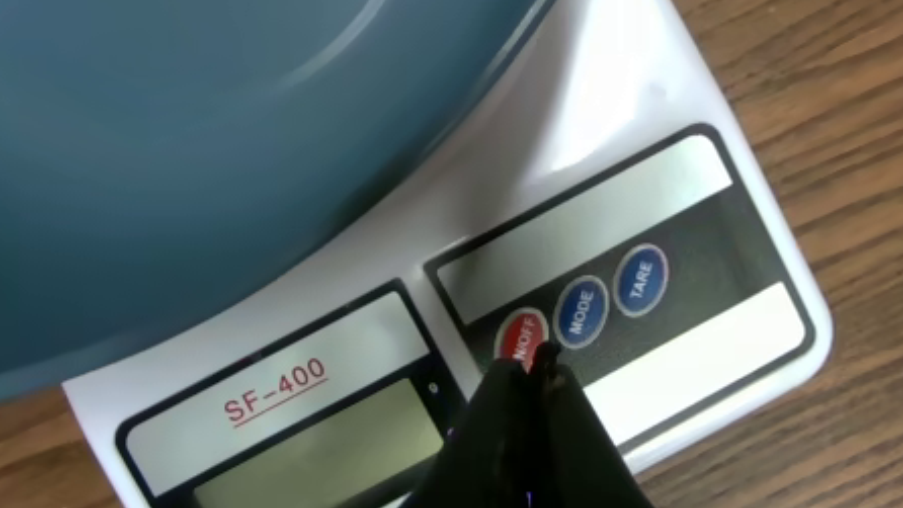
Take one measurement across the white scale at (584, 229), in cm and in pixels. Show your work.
True span ~ 15.1 cm
Edge pixels: (108, 477), (738, 128)
Apparent span = sqrt((738 - 108)**2 + (477 - 128)**2) = 720 px
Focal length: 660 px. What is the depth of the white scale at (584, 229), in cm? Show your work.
Depth = focal length * true span / apparent span = 660 * 15.1 / 720 = 13.8 cm
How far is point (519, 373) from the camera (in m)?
0.088
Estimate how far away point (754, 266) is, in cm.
14.1
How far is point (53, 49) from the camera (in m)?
0.123
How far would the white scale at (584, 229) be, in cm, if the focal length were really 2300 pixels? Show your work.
Depth = focal length * true span / apparent span = 2300 * 15.1 / 720 = 48.2 cm
